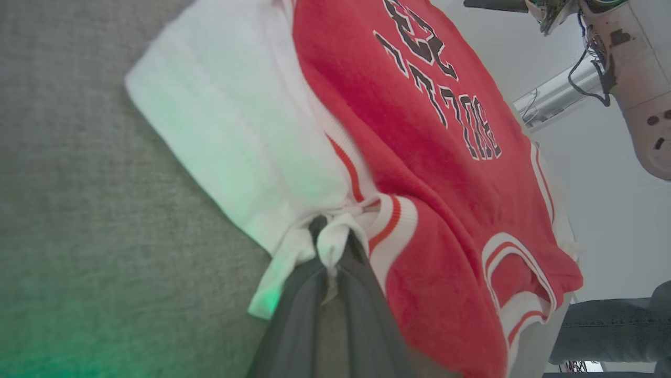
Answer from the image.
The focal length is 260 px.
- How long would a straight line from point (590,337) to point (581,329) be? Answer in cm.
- about 1.7 cm
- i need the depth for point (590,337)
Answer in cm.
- about 46.8 cm
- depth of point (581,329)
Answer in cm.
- about 48.0 cm
